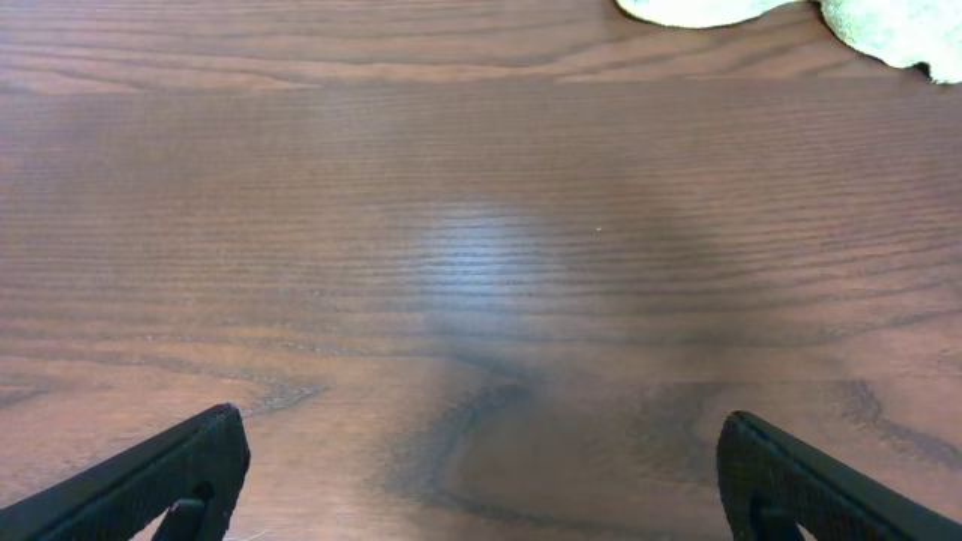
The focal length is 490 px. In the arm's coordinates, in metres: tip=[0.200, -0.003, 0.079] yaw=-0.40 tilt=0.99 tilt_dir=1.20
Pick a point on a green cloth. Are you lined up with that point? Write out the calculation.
Green cloth: pixel (904, 30)
Spot straight below the gripper: (486, 503)
Gap right in the picture ≈ 0.237 m
Gap up in the picture ≈ 0.240 m
Picture right, in the arm's axes = (cos(yaw), sin(yaw)) = (cos(-0.40), sin(-0.40)) = (0.921, -0.389)
Picture up, in the arm's axes = (-sin(yaw), cos(yaw)) = (0.389, 0.921)
Move = gap right * picture right + gap up * picture up = 0.237 * (0.921, -0.389) + 0.240 * (0.389, 0.921) = (0.312, 0.129) m
New position = tip + move = (0.200, -0.003) + (0.312, 0.129) = (0.512, 0.126) m
Length of the move = sqrt(0.312^2 + 0.129^2) = 0.338 m
Lined up (within 0.02 m)? 0.338 >= 0.02, so no
